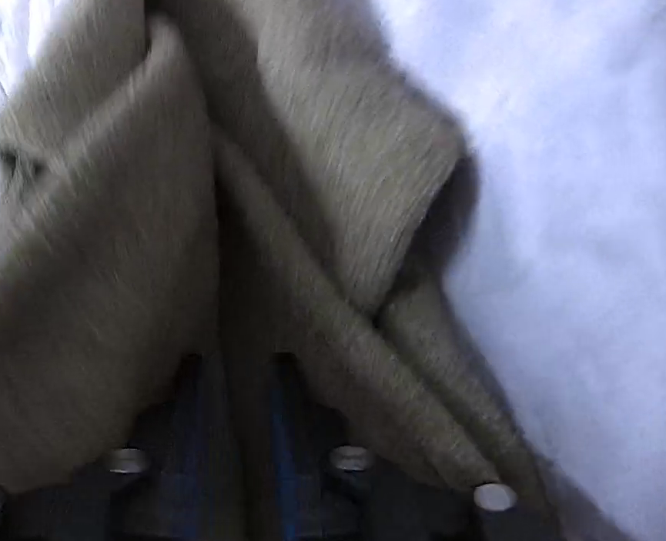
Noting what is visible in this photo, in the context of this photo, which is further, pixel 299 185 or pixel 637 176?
pixel 299 185

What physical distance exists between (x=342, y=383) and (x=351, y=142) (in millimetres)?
55

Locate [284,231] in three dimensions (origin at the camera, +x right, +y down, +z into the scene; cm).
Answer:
(-1.2, -0.9, 11.4)

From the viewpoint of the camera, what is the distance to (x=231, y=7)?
125 mm

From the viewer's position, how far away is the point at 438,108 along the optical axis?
0.341 feet

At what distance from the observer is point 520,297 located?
0.315 feet

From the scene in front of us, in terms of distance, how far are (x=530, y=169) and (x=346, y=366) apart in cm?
5.8

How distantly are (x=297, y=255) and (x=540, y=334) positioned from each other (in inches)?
2.31

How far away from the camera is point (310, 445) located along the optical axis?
0.285ft

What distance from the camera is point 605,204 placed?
3.09 inches

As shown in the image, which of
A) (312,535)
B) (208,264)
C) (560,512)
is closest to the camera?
(312,535)

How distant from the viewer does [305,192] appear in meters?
0.115

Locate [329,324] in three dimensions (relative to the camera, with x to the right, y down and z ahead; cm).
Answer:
(-0.1, 1.2, 10.7)

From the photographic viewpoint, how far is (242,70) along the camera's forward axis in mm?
124

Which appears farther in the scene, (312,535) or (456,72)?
(456,72)

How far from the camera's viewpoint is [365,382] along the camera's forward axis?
0.340ft

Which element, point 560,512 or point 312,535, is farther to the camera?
point 560,512

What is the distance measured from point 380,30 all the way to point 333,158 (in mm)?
38

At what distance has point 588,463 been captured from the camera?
0.085 meters

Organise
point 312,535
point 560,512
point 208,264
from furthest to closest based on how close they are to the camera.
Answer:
point 208,264, point 560,512, point 312,535

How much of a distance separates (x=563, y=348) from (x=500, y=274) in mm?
21

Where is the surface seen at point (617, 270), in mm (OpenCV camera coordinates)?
(55, 1, 78)

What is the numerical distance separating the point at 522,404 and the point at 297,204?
72mm
